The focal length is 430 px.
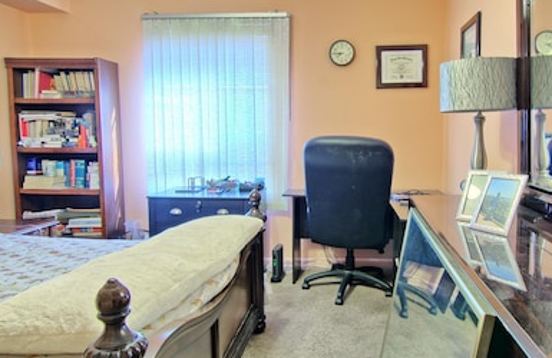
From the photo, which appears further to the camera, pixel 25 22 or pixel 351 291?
pixel 25 22

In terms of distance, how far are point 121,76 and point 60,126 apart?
63cm

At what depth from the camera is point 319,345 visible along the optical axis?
8.00 feet

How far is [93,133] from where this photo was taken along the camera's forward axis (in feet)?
12.3

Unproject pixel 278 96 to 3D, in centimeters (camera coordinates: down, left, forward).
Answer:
(-70, -4, 369)

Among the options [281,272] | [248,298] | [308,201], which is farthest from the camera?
[281,272]

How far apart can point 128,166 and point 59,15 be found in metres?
1.42

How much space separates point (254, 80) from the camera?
3.72m

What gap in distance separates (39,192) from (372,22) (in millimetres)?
3063

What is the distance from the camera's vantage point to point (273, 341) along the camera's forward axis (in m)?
2.52

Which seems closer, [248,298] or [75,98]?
[248,298]

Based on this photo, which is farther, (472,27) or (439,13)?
(439,13)

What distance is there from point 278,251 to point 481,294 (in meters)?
2.75

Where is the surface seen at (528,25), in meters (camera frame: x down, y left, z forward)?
(-0.68, -1.11, 1.75)

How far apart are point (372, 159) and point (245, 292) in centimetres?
112

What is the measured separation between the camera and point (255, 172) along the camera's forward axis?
3800 millimetres

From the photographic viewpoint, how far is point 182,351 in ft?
4.62

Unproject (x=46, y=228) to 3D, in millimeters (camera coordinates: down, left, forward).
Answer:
(350, 1620, 3422)

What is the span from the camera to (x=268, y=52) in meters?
3.68

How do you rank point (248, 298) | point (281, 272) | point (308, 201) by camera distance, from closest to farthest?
1. point (248, 298)
2. point (308, 201)
3. point (281, 272)

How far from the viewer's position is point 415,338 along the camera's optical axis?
1.62 m

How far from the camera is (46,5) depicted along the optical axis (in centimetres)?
373

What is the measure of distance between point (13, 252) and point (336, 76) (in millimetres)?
2564
